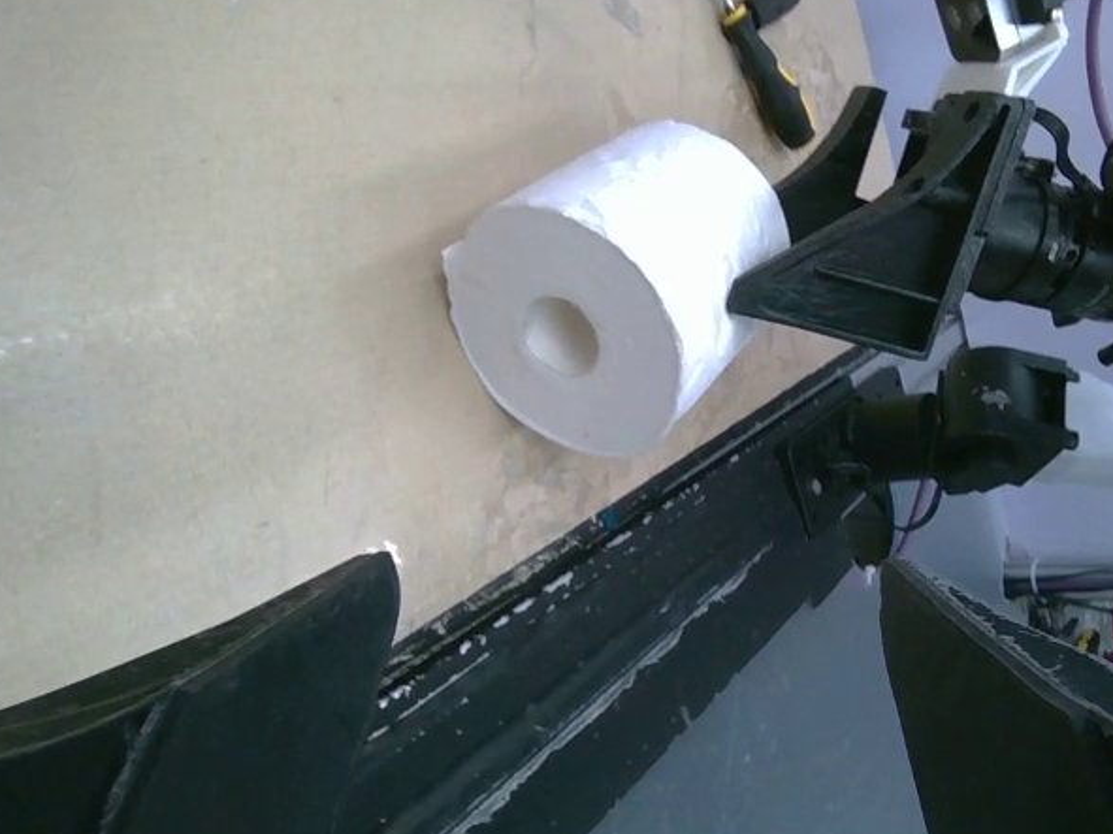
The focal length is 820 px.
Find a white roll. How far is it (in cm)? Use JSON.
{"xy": [590, 270], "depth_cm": 29.1}
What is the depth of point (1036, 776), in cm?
8.2
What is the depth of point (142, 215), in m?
0.256
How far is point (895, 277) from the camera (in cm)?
31.7
